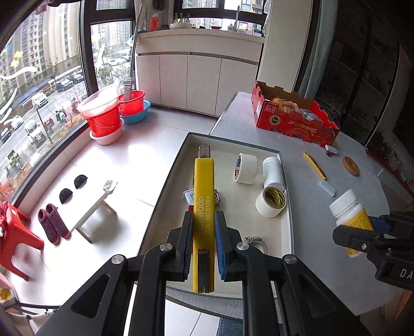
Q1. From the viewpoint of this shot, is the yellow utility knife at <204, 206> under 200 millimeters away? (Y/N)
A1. Y

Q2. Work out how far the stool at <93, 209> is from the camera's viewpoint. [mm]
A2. 609 millimeters

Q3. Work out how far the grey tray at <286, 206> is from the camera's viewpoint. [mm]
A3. 241 millimeters

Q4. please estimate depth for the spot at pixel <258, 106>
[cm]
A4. 43.0 centimeters

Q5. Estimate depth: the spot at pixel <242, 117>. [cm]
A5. 47.4 centimeters

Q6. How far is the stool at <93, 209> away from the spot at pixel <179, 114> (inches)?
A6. 47.3 inches

